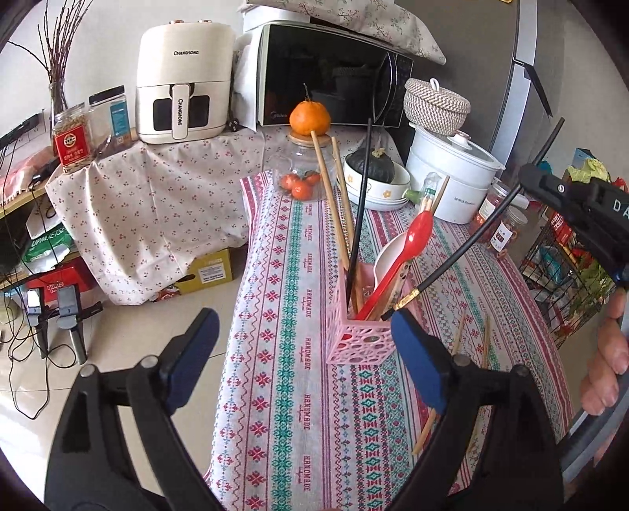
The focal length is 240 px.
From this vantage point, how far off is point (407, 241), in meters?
0.203 meters

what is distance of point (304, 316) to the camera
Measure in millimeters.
297 millimeters

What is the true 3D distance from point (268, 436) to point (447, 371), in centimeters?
20.4 centimeters

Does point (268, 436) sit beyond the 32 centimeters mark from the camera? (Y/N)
N

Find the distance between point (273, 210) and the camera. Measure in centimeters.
45.1 centimeters

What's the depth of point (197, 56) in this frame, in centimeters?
34.4 centimeters

